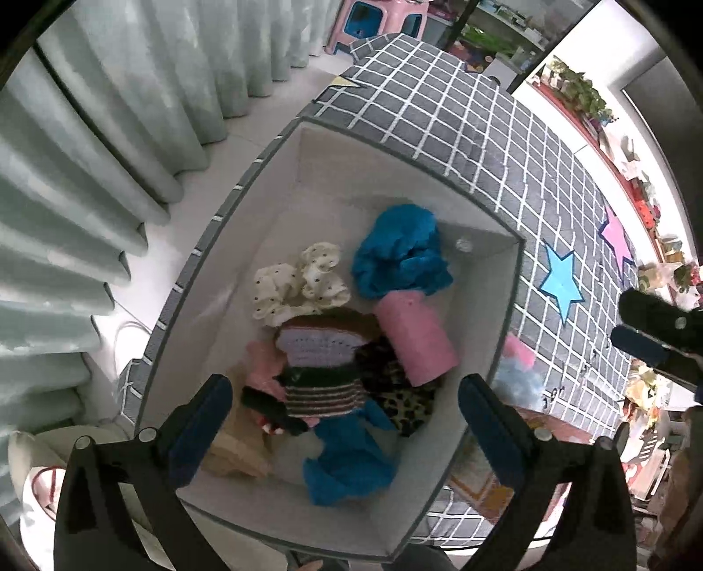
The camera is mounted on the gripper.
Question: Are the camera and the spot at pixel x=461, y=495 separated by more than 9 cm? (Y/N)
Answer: Y

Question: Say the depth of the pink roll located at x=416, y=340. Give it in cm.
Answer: Close to 18.0 cm.

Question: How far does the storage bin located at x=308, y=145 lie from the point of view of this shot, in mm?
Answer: 190 mm.

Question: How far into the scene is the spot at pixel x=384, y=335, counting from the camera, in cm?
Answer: I'd say 21.5 cm.

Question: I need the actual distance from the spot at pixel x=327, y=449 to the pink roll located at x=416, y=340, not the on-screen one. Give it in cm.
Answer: ~13.0 cm

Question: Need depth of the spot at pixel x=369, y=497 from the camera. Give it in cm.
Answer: Close to 21.5 cm.

